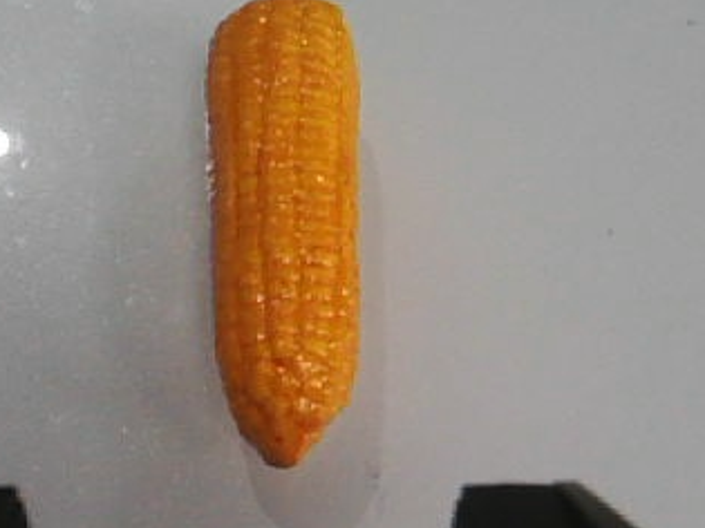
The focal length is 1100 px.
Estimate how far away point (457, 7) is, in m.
0.368
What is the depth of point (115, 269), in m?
0.327
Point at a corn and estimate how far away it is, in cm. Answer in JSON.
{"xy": [285, 220], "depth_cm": 28.7}
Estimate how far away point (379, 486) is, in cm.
30.1
